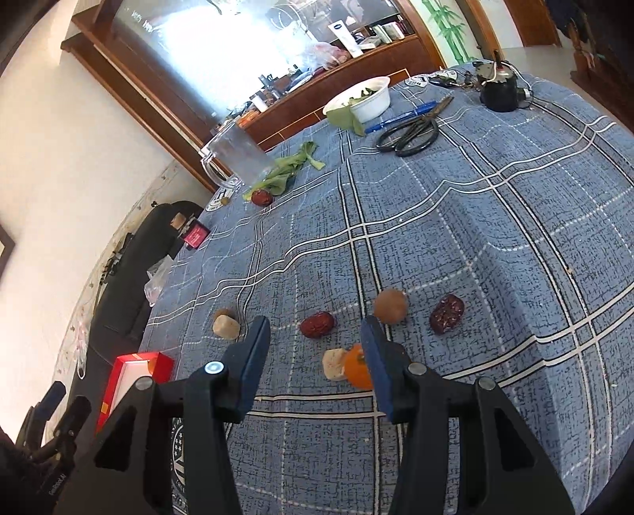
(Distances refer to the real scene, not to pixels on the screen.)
Say how far pixel (296,247) is from pixel (274,401). Round it. Tell me briefly. Around 6 in.
Say which is nearer to the lens: pixel (143,117) or pixel (165,388). Answer in a sentence. The closer one is pixel (165,388).
Measured from the camera, is pixel (274,401) farther than pixel (306,84)? Return a boolean. False
Tell me if pixel (296,247) is beyond 6 in from the camera. Return a boolean. True
Seen from the camera, which is farther off, pixel (153,133) or pixel (117,290)? Answer in a sentence. Pixel (153,133) is further.
